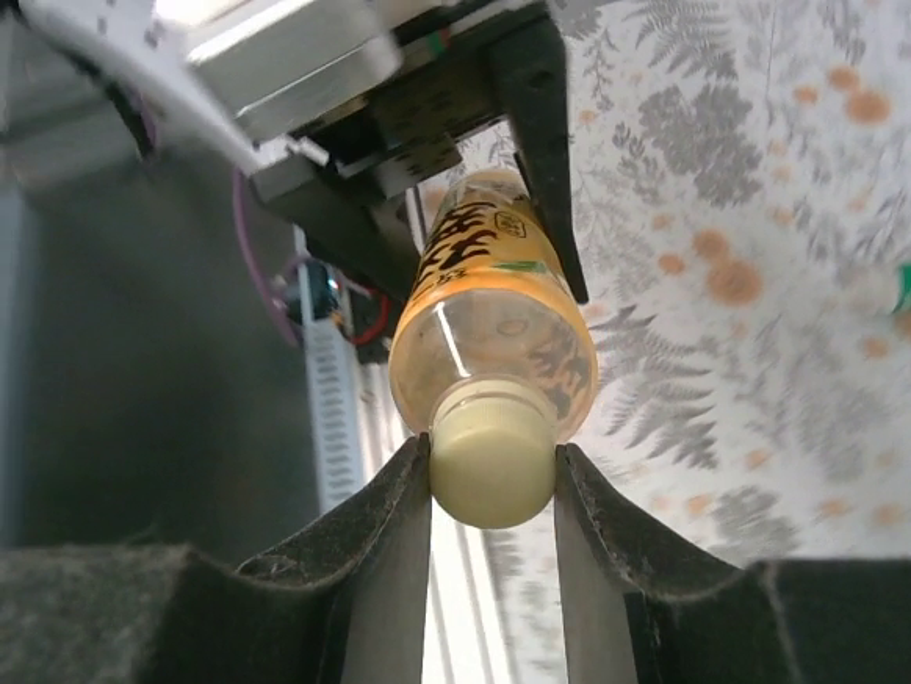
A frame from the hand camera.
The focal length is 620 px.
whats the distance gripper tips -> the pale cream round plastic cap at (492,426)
about 14 millimeters

